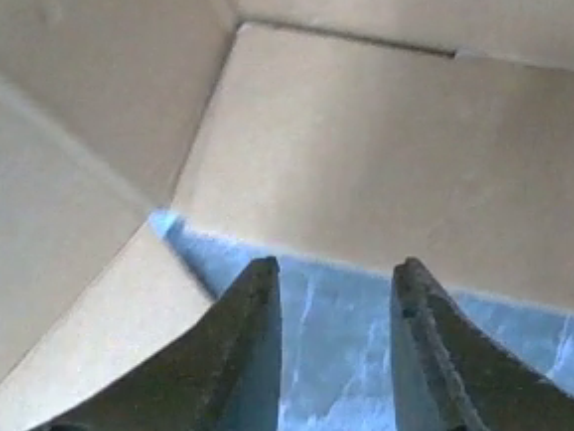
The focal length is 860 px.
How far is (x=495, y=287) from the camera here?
0.679 ft

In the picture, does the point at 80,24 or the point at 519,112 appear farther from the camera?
the point at 519,112

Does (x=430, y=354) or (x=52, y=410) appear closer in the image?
(x=430, y=354)

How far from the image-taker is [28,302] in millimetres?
211

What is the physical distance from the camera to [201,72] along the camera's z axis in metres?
0.229

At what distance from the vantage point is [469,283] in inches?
8.22

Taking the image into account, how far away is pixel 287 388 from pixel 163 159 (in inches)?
2.64

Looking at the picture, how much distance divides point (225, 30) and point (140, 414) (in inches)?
6.52

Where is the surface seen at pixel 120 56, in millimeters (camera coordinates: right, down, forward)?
(-37, -35, 191)

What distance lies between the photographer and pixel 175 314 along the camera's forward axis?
224mm

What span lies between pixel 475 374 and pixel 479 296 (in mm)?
119

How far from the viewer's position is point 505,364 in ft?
0.313

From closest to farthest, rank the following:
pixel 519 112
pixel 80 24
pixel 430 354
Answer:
pixel 430 354 → pixel 80 24 → pixel 519 112

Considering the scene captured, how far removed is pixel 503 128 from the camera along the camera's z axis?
0.216 metres

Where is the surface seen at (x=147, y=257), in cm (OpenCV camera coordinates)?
(-3.6, 1.1, 23.1)

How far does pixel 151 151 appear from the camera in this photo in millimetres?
221

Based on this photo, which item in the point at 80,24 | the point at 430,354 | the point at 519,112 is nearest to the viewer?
the point at 430,354

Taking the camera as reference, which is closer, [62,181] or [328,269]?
[62,181]

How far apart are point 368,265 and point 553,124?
59 millimetres

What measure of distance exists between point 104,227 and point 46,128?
46 millimetres

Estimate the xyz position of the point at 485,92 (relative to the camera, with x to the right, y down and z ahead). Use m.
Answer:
(0.052, -0.032, 0.219)

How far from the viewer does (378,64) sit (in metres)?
0.228

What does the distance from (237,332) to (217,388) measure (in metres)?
0.018
